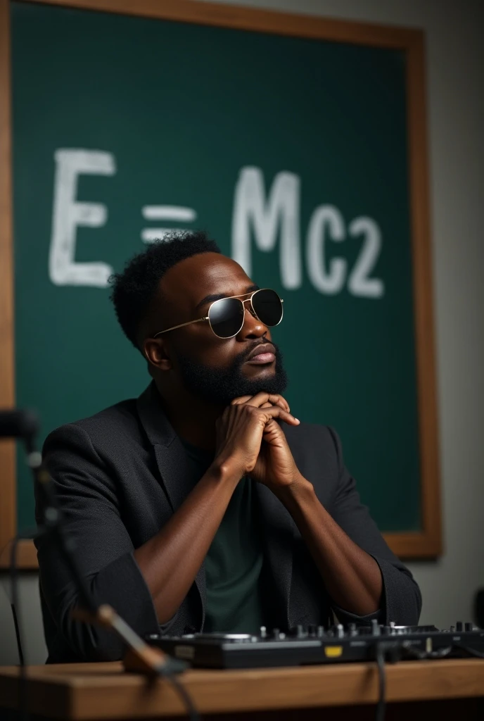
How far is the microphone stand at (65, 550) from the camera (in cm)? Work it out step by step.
Edge pixels: (21, 439), (178, 673)
Physical span ≈ 29.7 cm
Apparent span = √((178 − 21)² + (673 − 439)²) = 282 px
Focal length ≈ 2130 px
Depth = focal length × physical span / apparent span = 2130 × 29.7 / 282 = 224.3 cm
